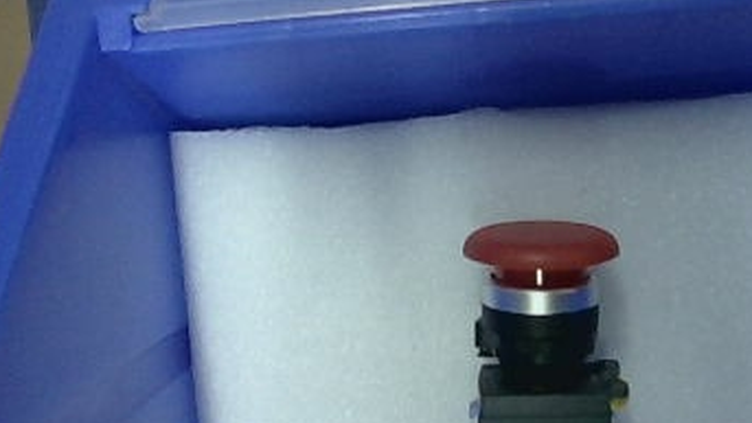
- how long is the red button actually, not in the image
Use cm. Roughly is fine. Don't use digits.
- four centimetres
- Find the distance between the red button and the camera. Use cm. Roughly is fine. Don't use digits.
- twenty-four centimetres
